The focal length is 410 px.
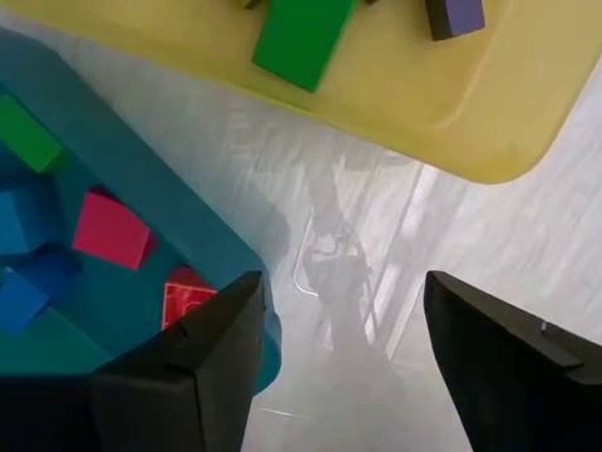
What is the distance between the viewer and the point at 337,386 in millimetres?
252

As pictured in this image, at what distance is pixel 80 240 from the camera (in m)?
0.186

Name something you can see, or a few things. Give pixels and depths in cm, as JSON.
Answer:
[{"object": "green block", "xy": [302, 35], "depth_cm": 16.8}]

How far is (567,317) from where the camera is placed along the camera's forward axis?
232 mm

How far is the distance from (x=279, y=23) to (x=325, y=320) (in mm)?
156

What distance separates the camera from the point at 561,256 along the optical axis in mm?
219

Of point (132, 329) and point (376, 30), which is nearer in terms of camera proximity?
point (376, 30)

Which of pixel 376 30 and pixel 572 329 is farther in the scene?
pixel 572 329

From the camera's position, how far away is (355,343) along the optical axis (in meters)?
0.241

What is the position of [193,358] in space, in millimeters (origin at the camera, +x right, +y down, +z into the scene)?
(-17, 21, 63)

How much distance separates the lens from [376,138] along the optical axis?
19.9 centimetres

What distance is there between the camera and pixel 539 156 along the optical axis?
0.656 ft

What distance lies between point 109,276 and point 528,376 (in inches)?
8.49

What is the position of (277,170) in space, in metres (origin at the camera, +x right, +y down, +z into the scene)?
(-0.012, -0.028, 0.206)

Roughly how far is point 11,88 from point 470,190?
197 mm

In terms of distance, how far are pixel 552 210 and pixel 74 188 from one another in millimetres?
247

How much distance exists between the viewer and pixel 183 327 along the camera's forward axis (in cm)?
7.5

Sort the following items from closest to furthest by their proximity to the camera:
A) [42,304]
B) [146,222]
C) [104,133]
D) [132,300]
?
[146,222]
[104,133]
[42,304]
[132,300]
